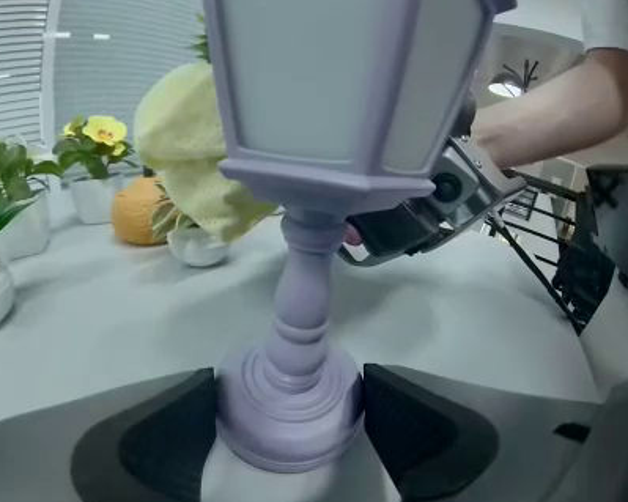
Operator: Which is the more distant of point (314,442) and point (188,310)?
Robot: Point (188,310), by depth.
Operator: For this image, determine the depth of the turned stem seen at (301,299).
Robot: Its depth is about 0.071 m.
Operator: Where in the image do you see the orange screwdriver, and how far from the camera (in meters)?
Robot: I can't answer that: there isn't an orange screwdriver in the photo.
